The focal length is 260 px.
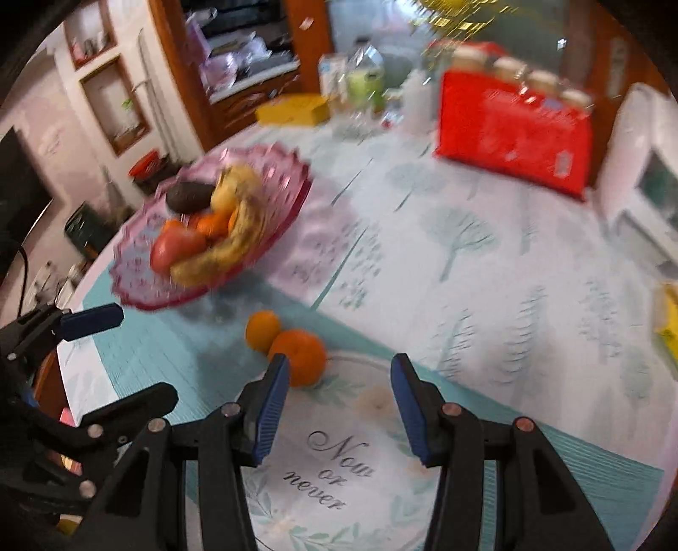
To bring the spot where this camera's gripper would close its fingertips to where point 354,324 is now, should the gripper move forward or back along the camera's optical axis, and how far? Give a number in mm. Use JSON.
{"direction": "forward", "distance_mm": 105}

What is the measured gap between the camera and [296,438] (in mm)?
185

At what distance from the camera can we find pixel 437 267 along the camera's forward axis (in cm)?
25.7

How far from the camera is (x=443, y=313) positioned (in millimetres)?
229

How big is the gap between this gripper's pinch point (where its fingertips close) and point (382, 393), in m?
0.09

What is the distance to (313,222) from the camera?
12.21 inches

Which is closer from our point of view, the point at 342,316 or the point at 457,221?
the point at 342,316

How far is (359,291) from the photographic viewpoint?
0.25 metres

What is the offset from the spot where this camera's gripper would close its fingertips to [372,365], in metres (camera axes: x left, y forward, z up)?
(-0.026, 0.083, -0.025)

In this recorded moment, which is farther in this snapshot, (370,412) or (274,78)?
(274,78)

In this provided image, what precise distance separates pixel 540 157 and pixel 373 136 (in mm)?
308

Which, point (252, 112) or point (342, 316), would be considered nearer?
point (342, 316)

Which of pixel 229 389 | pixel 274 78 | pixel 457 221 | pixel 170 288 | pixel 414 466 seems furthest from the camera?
pixel 274 78

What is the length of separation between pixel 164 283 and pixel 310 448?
0.785ft

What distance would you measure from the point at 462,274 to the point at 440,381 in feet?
0.38

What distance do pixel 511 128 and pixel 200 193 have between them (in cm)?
45.7

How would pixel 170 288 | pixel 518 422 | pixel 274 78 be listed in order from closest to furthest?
pixel 518 422, pixel 170 288, pixel 274 78

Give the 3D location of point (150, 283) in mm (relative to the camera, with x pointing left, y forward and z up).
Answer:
(222, 244, 10)

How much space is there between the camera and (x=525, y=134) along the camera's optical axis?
263 millimetres

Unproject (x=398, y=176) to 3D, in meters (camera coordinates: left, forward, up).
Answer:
(-0.085, 0.348, 0.169)

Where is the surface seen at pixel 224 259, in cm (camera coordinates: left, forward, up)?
(10.9, 22.7, 3.1)

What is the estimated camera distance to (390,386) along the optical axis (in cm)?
20.0

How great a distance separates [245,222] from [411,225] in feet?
0.61

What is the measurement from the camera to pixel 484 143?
301 mm

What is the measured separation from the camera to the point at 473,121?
0.29m

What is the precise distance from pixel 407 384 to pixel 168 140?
1.65 metres

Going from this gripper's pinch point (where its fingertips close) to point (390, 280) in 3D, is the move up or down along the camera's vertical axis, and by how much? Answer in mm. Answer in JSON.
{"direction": "up", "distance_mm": 48}
